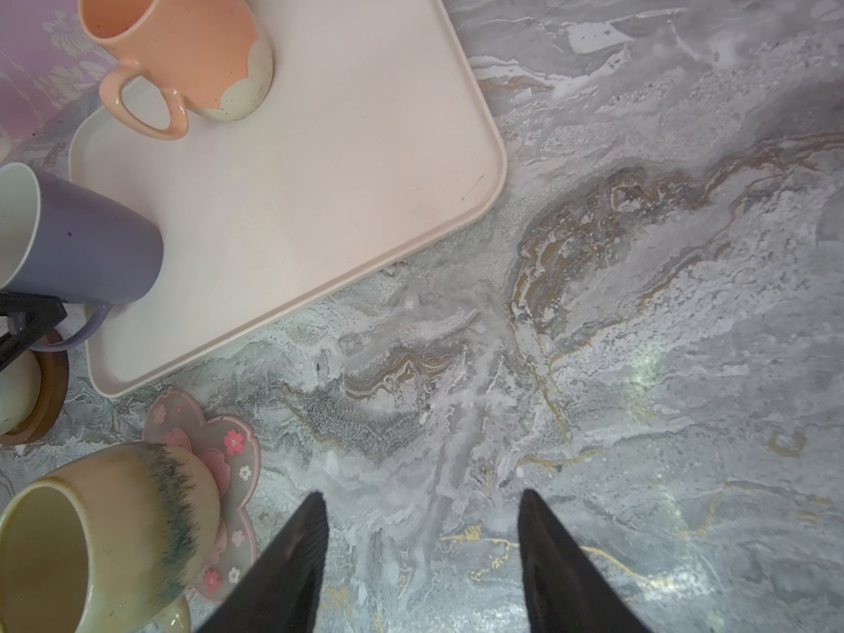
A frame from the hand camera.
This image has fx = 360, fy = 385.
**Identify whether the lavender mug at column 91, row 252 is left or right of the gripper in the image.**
left

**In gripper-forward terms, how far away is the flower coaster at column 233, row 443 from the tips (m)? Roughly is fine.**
about 0.14 meters

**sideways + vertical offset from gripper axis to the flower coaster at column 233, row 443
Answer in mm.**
137 millimeters left / 117 millimeters down

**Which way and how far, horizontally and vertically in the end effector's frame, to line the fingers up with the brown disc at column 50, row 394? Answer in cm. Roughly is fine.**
34 centimeters left / 13 centimeters down

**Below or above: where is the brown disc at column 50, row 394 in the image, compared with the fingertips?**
above

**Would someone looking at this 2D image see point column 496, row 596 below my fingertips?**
yes

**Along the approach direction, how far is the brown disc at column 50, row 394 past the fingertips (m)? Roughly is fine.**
about 0.20 meters

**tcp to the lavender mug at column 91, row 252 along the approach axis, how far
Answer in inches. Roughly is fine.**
about 8 inches

